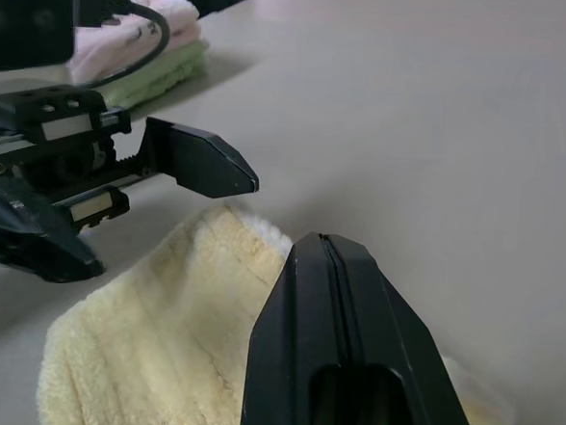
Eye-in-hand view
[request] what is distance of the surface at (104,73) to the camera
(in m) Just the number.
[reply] 0.352
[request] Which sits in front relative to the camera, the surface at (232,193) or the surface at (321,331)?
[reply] surface at (321,331)
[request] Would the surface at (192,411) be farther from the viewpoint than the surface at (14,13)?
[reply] Yes.
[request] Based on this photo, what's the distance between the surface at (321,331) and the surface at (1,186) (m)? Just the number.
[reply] 0.113
